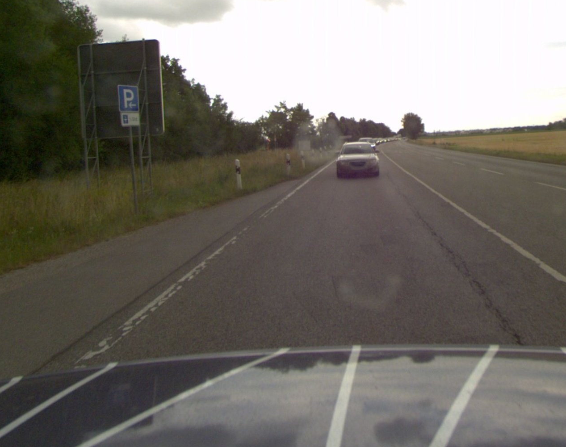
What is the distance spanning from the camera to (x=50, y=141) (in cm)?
2006

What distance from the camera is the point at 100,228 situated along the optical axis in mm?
9226

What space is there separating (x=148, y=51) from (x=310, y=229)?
8.45 m

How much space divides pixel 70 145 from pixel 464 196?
59.1 ft

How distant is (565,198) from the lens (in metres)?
9.23

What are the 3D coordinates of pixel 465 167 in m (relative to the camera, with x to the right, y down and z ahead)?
(9.50, -2.75, 19.62)

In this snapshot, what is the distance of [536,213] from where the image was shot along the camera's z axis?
7.78 m

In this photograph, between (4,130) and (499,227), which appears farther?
(4,130)

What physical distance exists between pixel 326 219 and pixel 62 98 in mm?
14499

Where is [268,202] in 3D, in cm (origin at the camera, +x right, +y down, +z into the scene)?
(-31, -64, 1191)

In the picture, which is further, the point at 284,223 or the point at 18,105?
the point at 18,105

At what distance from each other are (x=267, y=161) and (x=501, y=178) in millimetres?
16844

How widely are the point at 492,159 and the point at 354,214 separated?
20.5 meters

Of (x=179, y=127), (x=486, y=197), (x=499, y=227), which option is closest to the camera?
(x=499, y=227)

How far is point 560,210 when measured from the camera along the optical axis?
7929mm

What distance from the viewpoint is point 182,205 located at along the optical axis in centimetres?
1187

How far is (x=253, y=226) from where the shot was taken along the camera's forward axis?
8666 millimetres

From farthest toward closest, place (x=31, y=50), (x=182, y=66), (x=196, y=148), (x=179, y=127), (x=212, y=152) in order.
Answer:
(x=182, y=66), (x=212, y=152), (x=196, y=148), (x=179, y=127), (x=31, y=50)

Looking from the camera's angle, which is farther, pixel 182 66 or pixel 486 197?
pixel 182 66

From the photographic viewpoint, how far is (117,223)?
984 centimetres

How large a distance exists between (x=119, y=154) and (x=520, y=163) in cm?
2317

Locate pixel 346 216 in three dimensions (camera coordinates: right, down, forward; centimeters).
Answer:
(144, -16, 886)

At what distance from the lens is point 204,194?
13980 millimetres
